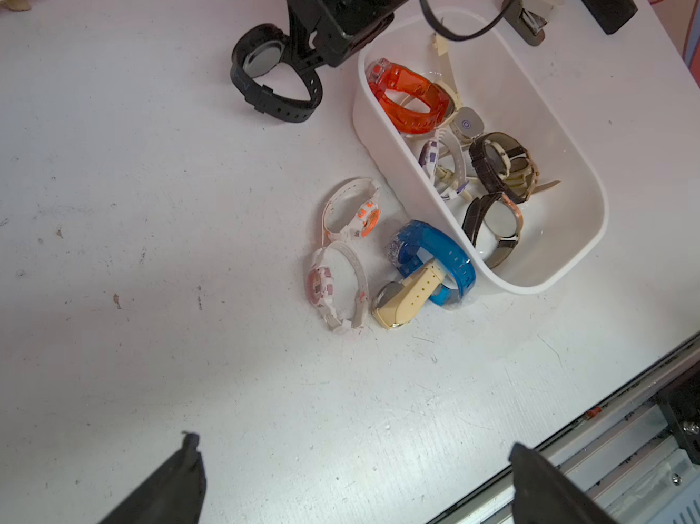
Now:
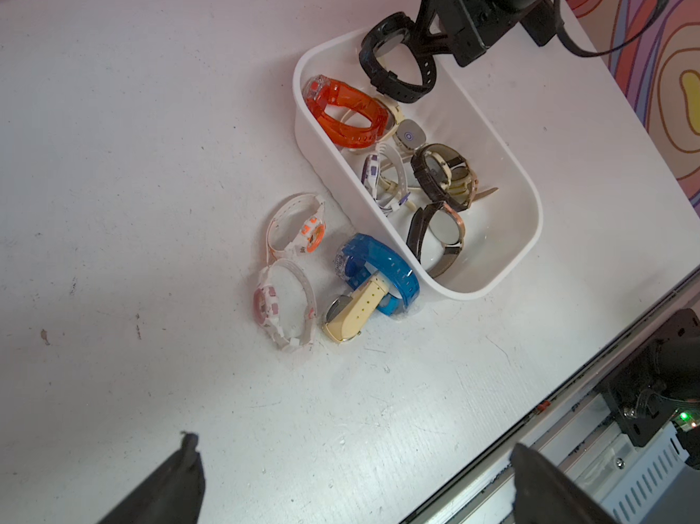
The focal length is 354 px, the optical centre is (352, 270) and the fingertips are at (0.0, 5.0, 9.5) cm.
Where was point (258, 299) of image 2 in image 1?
[313, 279]
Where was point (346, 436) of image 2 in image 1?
[392, 421]
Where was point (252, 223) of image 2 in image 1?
[308, 205]
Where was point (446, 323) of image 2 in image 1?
[497, 318]
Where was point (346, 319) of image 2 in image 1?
[401, 304]
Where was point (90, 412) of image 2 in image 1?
[154, 374]
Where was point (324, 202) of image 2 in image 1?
[380, 187]
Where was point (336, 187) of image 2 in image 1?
[393, 172]
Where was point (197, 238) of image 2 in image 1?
[256, 216]
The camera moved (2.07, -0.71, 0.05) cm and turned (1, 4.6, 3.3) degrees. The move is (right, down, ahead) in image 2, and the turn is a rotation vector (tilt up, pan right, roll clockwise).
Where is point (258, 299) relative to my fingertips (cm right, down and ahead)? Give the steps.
Match in image 1: (313, 279)
Lens distortion: small
Without the rotation = (313, 279) rotated by (-1, -4.6, -3.3) degrees = (285, 288)
Parallax in x = 285 − 258 = 27 px
Pixels from centre = 285 − 352 = -67 px
Depth = (focal length × move right − pixels from centre × move ahead) ÷ parallax = (354 × 2.07 − (-67) × 0.05) ÷ 27 = (732.78 − (-3.35)) ÷ 27 = 736.13 ÷ 27 = 27.3 cm
Right of the camera = (x − centre x) × depth ÷ focal length = (258 − 352) × 27.3 ÷ 354 = -7.2 cm
Down from the camera = (y − centre y) × depth ÷ focal length = (299 − 270) × 27.3 ÷ 354 = 2.2 cm
Offset = (right, down, depth) − fingertips = (-7.2, 2.2, 27.3) − (0.0, 5.0, 9.5) = (-7.2, -2.8, 17.8) cm
Would closing now pinch that exact spot? no
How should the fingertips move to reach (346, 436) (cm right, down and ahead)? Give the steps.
Match in image 1: (392, 421)
Lens distortion: small
Without the rotation = (392, 421) rotated by (-1, -4.6, -3.3) degrees = (372, 426)
Parallax in x = 372 − 346 = 26 px
Pixels from centre = 372 − 352 = 20 px
Depth = (focal length × move right − pixels from centre × move ahead) ÷ parallax = (354 × 2.07 − 20 × 0.05) ÷ 26 = (732.78 − 1) ÷ 26 = 731.78 ÷ 26 = 28.1 cm
Right of the camera ≈ -0.4 cm
Down from the camera ≈ 12.4 cm
Offset = (right, down, depth) − fingertips = (-0.4, 12.4, 28.1) − (0.0, 5.0, 9.5) = (-0.4, 7.4, 18.6) cm
Would closing now pinch that exact spot? no
